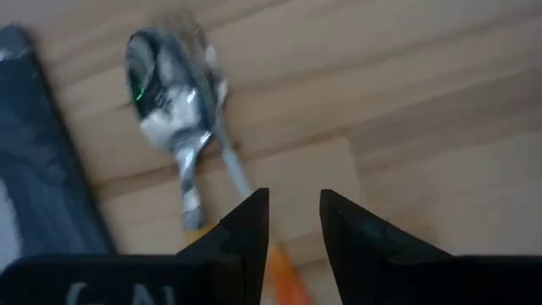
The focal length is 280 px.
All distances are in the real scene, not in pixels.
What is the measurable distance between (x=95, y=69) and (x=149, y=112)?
4.8cm

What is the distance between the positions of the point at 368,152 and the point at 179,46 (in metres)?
0.099

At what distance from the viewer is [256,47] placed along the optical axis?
0.131 metres

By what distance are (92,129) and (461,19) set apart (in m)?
0.186

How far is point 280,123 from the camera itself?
0.429 feet

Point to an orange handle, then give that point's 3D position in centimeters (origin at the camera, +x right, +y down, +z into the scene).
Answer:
[286, 275], at (0.7, 5.9, 13.3)

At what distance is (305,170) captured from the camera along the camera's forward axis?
0.130m

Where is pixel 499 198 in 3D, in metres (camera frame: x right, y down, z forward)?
(0.098, 0.019, 0.117)

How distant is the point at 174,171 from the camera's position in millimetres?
139

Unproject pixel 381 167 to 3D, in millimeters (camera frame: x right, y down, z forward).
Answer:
(49, 6, 125)

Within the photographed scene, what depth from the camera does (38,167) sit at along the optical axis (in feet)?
0.483

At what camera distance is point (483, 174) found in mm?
118

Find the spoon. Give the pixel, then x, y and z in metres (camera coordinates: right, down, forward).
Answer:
[165, 93], at (-0.049, -0.028, 0.124)

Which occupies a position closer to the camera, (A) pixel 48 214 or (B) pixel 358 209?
(B) pixel 358 209

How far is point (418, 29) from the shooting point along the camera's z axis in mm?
120

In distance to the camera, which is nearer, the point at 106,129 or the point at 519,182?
the point at 519,182

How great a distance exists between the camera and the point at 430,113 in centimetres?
12.1

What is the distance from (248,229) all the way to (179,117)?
0.076 meters

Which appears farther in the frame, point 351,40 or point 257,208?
point 351,40
